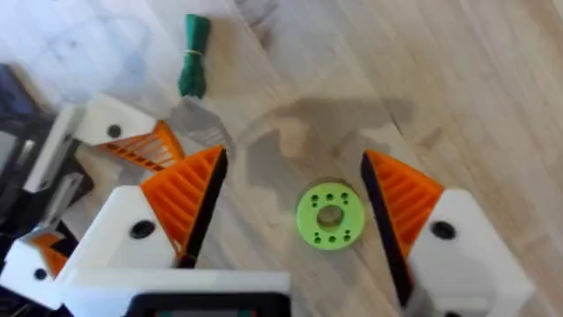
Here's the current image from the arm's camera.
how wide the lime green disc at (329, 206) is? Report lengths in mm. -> 86 millimeters
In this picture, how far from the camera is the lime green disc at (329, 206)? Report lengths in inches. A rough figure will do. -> 17 inches
